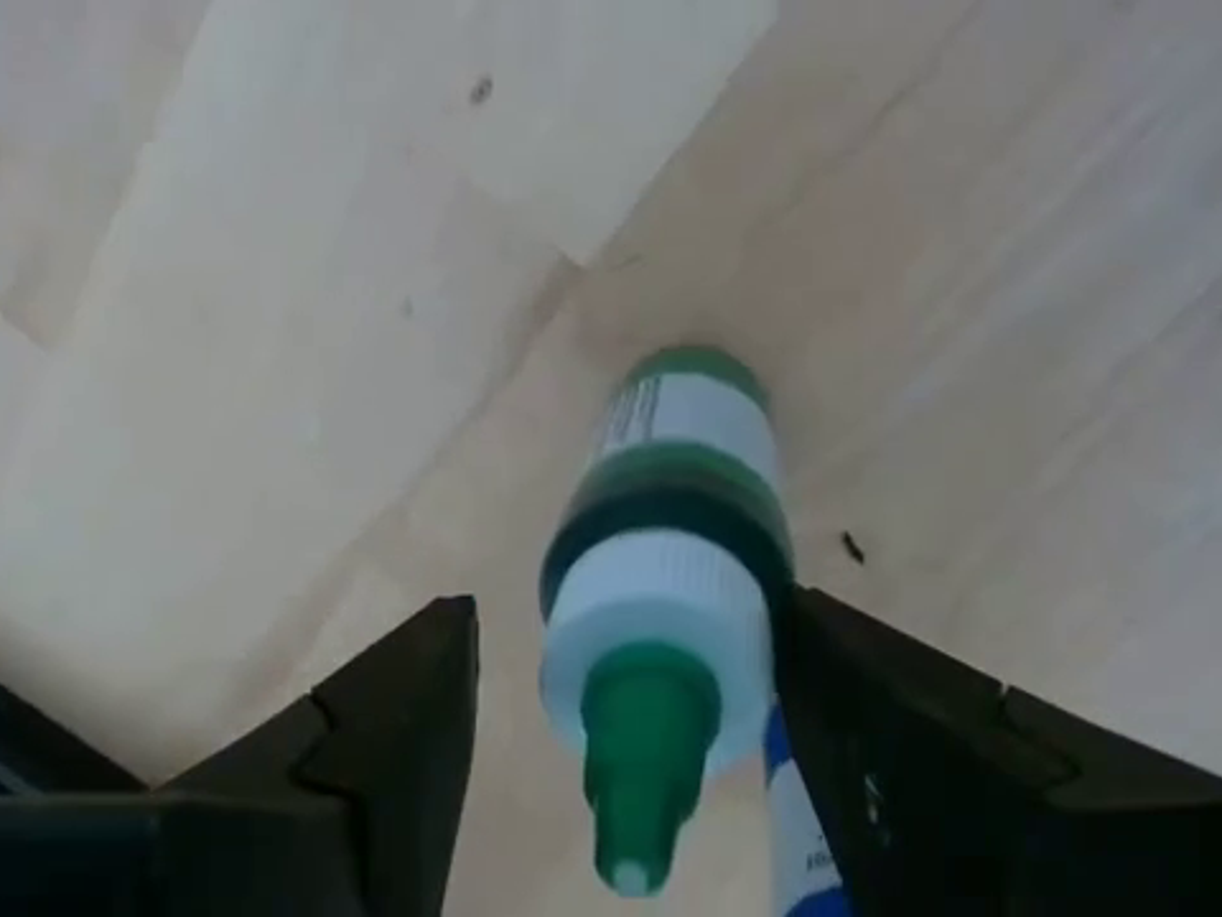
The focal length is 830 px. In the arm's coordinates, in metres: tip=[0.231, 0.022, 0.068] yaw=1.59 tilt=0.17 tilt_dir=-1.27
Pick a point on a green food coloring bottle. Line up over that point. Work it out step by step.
Green food coloring bottle: at (660, 592)
Going straight down, the gripper lands at: (620, 610)
Offset right in the picture ≈ 0.005 m
Offset up in the picture ≈ 0.011 m
Picture right, in the arm's axes = (cos(yaw), sin(yaw)) = (cos(1.59), sin(1.59)) = (-0.019, 1.000)
Picture up, in the arm's axes = (-sin(yaw), cos(yaw)) = (-1.000, -0.019)
Move = offset right · picture right + offset up · picture up = 0.005 · (-0.019, 1.000) + 0.011 · (-1.000, -0.019) = (-0.011, 0.005) m
Goal = tip + move = (0.231, 0.022) + (-0.011, 0.005) = (0.220, 0.027) m
Length of the move = √((-0.011)² + 0.005²) = 0.012 m
Lined up to begin with (within 0.02 m)? 0.012 < 0.02, so yes
